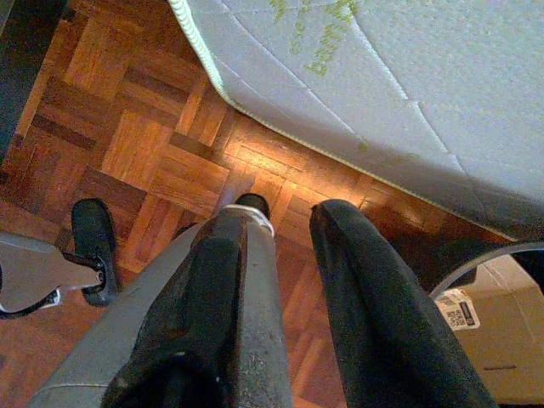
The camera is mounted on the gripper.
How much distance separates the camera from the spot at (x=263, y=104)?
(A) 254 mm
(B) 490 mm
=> (B) 490 mm
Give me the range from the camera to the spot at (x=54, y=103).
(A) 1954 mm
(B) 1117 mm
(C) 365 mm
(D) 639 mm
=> (D) 639 mm
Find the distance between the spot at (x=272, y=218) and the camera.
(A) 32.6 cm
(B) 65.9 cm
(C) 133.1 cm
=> (B) 65.9 cm
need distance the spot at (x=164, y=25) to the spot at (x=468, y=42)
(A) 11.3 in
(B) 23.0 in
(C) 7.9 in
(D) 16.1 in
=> (B) 23.0 in
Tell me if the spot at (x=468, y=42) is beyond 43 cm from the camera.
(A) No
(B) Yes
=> (A) No
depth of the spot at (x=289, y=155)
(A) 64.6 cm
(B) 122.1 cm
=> (A) 64.6 cm
